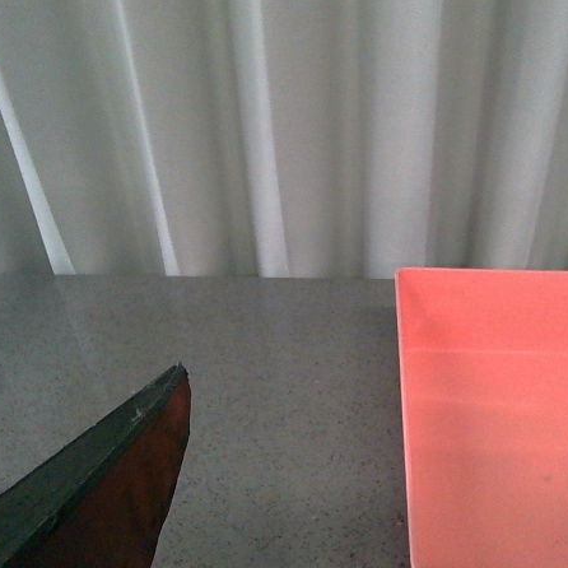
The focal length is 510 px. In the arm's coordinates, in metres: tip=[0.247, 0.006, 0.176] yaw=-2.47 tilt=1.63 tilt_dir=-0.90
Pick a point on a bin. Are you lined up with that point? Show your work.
Bin: pixel (516, 417)
Where the gripper would land if it went straight down: below the picture
Gap right in the picture ≈ 0.144 m
Gap up in the picture ≈ 0.295 m
Picture right, in the arm's axes = (cos(yaw), sin(yaw)) = (cos(-2.47), sin(-2.47)) = (-0.783, -0.622)
Picture up, in the arm's axes = (-sin(yaw), cos(yaw)) = (0.622, -0.783)
Move = gap right × picture right + gap up × picture up = 0.144 × (-0.783, -0.622) + 0.295 × (0.622, -0.783) = (0.071, -0.321) m
Goal = tip + move = (0.247, 0.006) + (0.071, -0.321) = (0.318, -0.315) m
Distance to move = √(0.071² + (-0.321)²) = 0.329 m
Lined up (within 0.02 m)? 0.329 ≥ 0.02, so no
